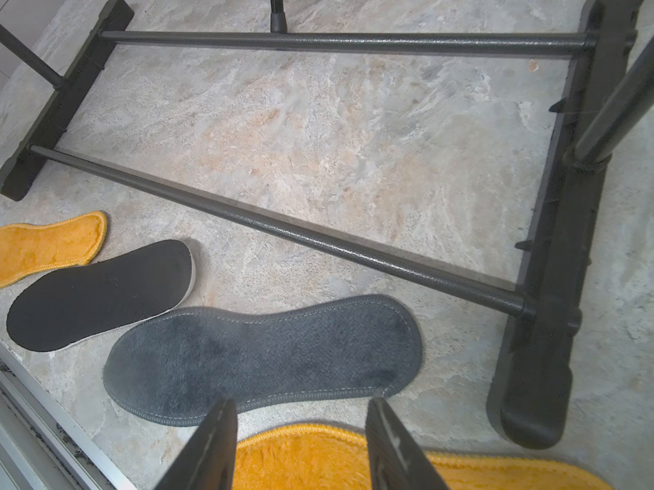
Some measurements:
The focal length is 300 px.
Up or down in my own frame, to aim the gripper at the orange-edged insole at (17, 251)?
Down
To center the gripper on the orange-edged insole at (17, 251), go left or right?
Left
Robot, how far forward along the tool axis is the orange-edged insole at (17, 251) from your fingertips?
9.9 inches
